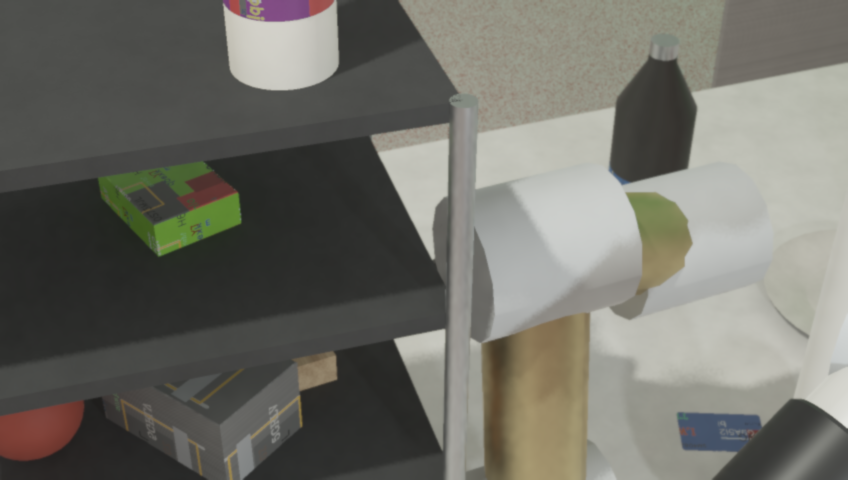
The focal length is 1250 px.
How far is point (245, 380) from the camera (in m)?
0.815
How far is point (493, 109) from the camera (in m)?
3.233
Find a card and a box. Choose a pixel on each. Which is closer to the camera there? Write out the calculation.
Card: pixel (716, 431), depth ≈ 128.2 cm
Box: pixel (172, 204), depth ≈ 78.7 cm
Compare the depths: 78.7 < 128.2
Answer: box
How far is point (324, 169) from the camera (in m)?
0.866
